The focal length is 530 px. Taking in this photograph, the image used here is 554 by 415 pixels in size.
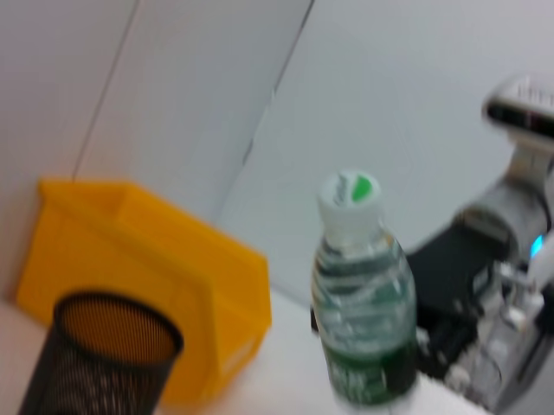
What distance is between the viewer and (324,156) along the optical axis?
2.756 ft

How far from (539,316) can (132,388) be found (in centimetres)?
184.5

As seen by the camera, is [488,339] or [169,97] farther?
[488,339]

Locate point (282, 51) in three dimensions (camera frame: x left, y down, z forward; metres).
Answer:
(-0.018, -0.246, 0.821)

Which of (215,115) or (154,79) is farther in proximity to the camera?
(215,115)

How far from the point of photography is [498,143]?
75.6 cm

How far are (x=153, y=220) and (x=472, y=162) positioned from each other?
46.7 centimetres

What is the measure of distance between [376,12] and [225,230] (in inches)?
16.80

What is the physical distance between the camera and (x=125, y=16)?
0.46 metres

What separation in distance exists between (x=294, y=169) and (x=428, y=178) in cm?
20.8

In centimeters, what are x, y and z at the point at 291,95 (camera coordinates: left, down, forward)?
(-3.2, -18.6, 85.6)

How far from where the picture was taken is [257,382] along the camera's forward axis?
21.64 inches

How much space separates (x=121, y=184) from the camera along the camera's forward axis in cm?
57.7

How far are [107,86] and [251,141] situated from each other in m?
0.41

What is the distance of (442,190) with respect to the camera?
30.75 inches

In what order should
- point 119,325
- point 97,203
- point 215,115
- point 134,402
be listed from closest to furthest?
point 134,402 < point 119,325 < point 97,203 < point 215,115

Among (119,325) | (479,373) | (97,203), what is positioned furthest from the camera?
(479,373)

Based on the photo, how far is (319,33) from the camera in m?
0.83

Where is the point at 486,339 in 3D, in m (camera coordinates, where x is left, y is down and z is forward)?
(-0.718, 0.432, 1.773)

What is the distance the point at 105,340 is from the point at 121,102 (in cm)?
25.1

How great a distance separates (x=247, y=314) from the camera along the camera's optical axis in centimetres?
54.5

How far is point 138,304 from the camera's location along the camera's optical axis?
0.36m

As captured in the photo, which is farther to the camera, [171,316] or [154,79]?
[154,79]
